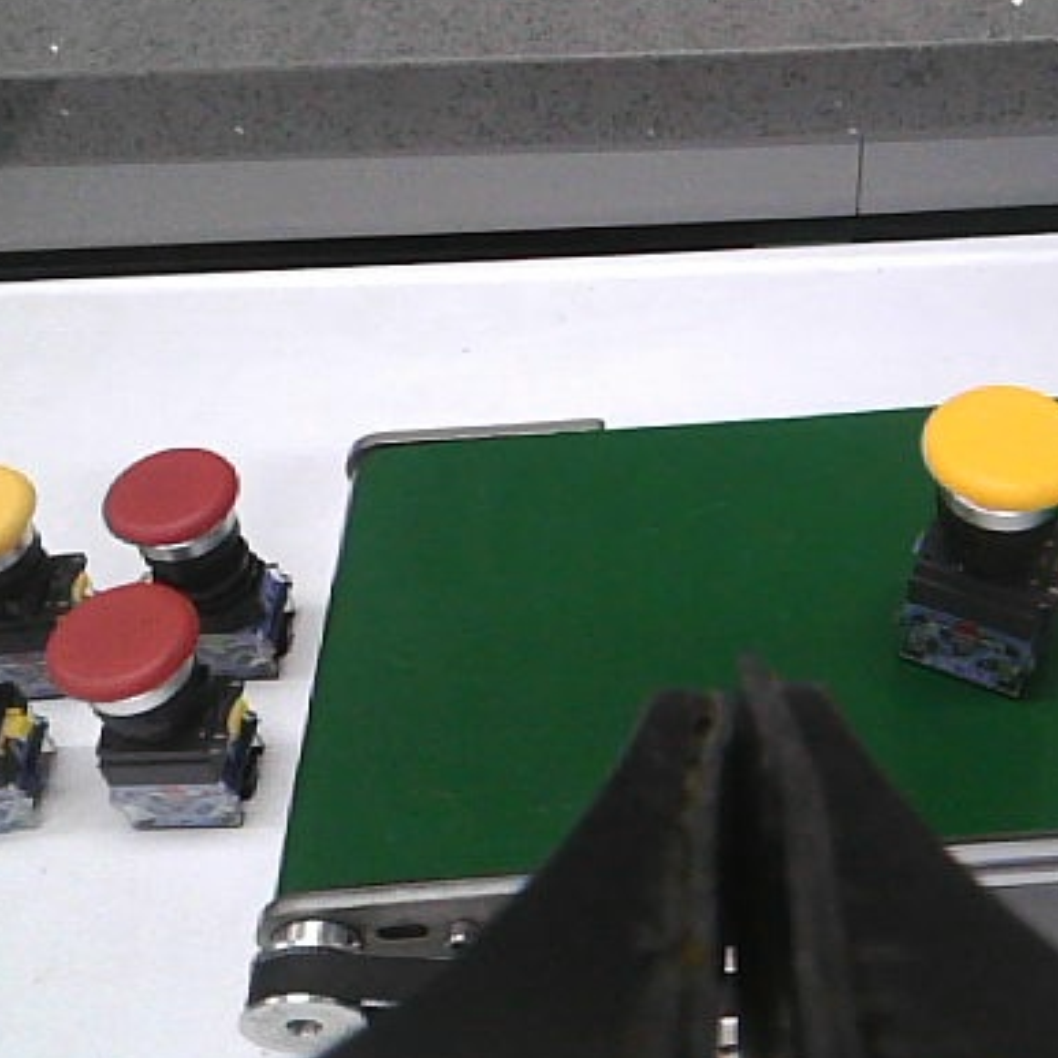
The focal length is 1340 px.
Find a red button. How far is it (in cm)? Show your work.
Position in the image: (168, 498)
Opposite edges: (107, 497), (236, 497)
Size in the image = 236 - 107 = 129 px
Physical size ≈ 3.7 cm
Depth = focal length × physical size / size in the image = 1340 × 3.7 / 129 = 38.4 cm
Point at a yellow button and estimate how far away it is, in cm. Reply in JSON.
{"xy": [1007, 446], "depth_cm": 30.5}
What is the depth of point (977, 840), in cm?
31.7
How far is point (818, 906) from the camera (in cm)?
8.1
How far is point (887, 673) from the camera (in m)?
0.350
